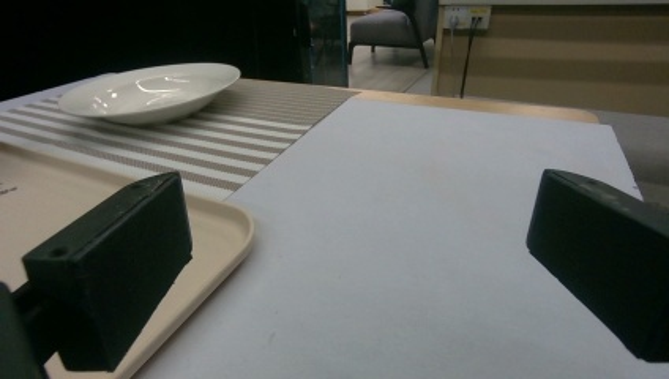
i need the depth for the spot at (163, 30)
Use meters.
Approximately 1.129 m.
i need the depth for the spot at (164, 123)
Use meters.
Approximately 0.413 m.
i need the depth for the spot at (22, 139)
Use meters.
Approximately 0.396 m.
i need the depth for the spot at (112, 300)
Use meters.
Approximately 0.061 m.
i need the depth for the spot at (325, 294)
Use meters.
Approximately 0.186 m.
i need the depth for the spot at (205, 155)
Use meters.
Approximately 0.338 m.
